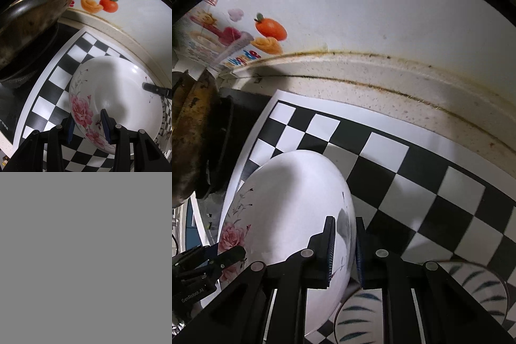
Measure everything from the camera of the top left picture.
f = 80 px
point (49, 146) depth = 4.8 centimetres.
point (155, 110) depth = 15.3 centimetres.
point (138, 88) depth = 19.4 centimetres.
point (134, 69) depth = 18.8 centimetres.
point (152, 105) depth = 16.2 centimetres.
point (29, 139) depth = 5.2 centimetres.
